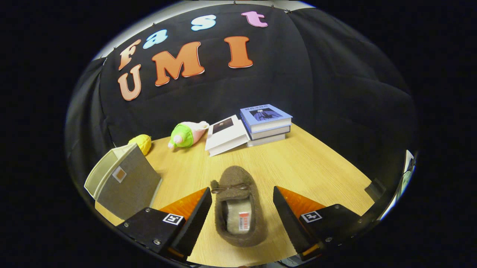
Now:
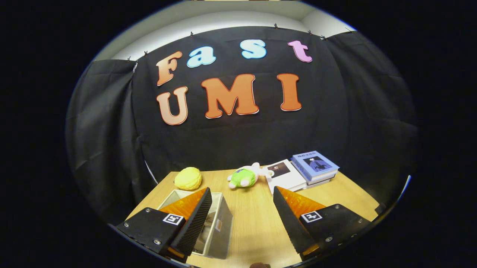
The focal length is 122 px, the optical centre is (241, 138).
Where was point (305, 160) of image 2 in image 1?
[251, 111]
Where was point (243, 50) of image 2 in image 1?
[193, 25]
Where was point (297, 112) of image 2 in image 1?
[248, 69]
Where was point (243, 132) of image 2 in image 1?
[190, 94]
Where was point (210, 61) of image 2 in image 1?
[162, 39]
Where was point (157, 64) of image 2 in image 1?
[121, 53]
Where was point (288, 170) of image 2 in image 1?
[232, 124]
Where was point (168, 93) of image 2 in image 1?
[126, 74]
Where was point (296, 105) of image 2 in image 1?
[246, 62]
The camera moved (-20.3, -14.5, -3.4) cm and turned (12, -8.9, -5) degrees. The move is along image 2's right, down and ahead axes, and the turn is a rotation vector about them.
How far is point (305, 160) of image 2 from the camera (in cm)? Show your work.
Same point in image 1: (251, 111)
Lens distortion: too large to triangulate
Depth by eye ≈ 57.7 cm
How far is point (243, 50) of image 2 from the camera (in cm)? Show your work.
Same point in image 1: (193, 25)
Lens distortion: too large to triangulate
Depth by eye ≈ 65.7 cm
